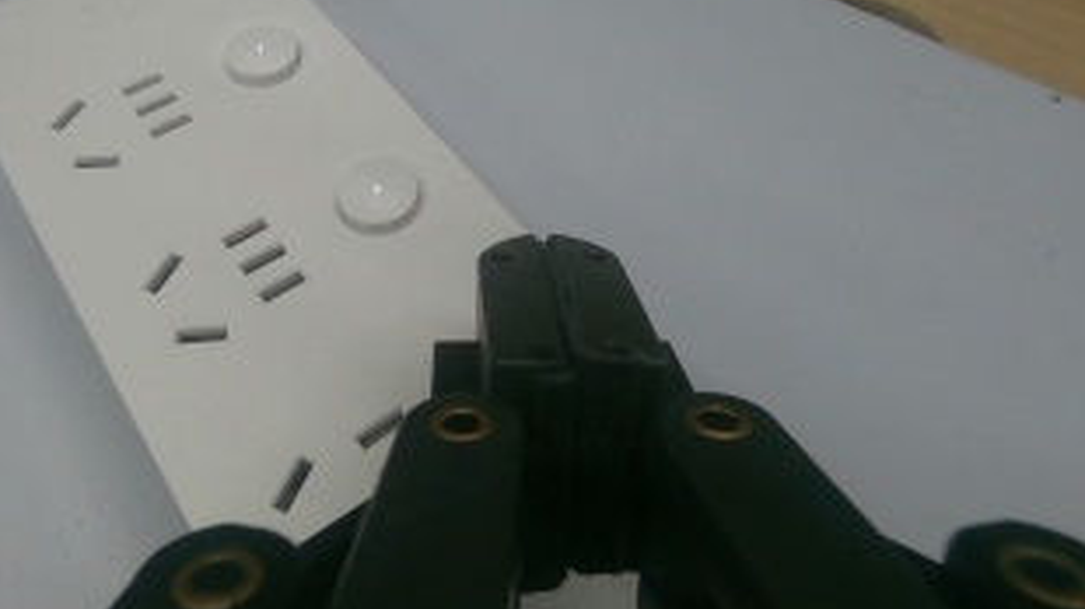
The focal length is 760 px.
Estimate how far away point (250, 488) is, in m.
0.104
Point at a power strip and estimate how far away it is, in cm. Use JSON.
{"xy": [264, 222], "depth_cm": 12.7}
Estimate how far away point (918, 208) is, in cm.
17.4
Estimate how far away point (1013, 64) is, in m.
0.229
